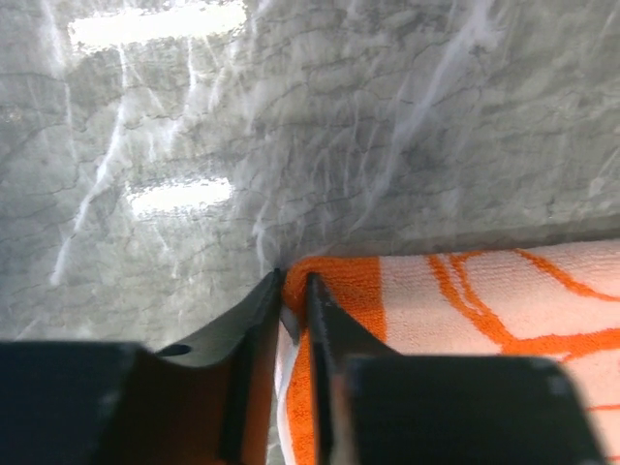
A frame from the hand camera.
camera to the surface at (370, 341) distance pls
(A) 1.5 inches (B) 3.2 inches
(B)
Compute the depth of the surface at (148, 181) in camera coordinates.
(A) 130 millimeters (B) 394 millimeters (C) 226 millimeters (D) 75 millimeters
(A)
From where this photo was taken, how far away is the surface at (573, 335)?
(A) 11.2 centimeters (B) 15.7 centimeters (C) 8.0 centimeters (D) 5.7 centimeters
(B)
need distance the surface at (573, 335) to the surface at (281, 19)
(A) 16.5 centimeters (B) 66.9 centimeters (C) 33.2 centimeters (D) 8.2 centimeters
(A)
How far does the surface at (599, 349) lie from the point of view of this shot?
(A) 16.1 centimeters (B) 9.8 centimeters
(A)
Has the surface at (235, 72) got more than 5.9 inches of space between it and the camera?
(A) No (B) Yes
(A)
